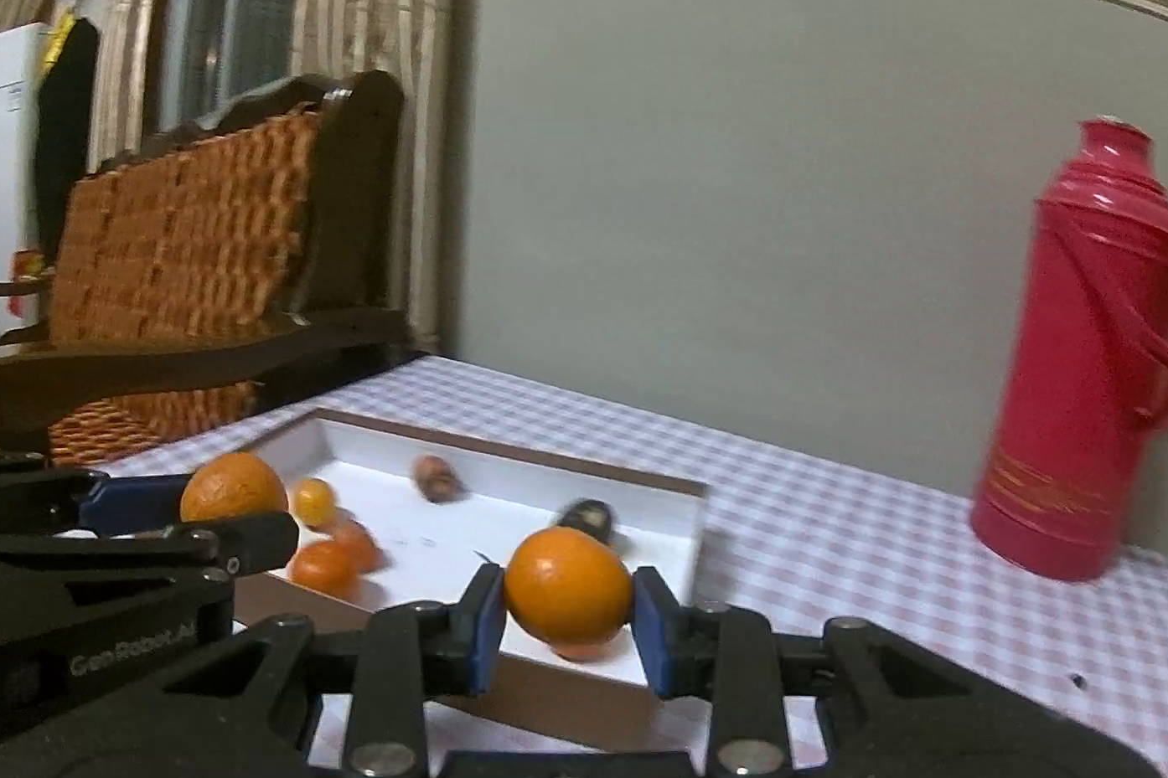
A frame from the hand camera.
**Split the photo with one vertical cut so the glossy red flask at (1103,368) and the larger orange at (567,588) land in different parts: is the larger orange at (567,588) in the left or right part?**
left

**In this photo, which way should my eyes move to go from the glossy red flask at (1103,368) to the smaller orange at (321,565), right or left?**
left

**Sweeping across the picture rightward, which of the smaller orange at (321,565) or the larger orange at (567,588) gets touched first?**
the smaller orange

